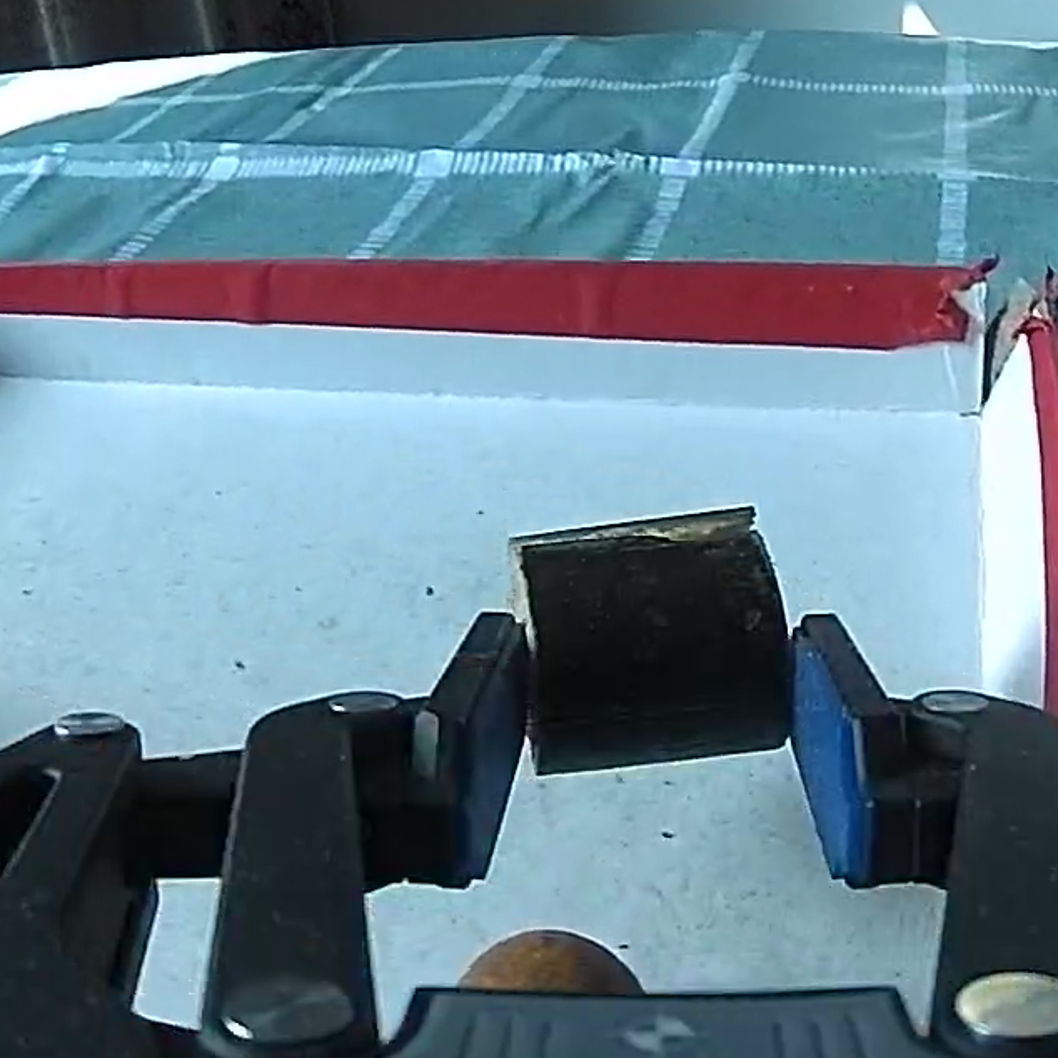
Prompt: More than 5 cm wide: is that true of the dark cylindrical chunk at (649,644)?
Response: No.

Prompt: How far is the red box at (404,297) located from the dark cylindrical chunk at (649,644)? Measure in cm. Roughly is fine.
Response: Estimated: 18 cm.

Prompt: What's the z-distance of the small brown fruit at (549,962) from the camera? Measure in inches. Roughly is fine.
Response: It's about 6 in away.

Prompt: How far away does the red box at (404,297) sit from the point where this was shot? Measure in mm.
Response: About 297 mm.

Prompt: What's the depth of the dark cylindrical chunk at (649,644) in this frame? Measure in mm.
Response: I'd say 128 mm.

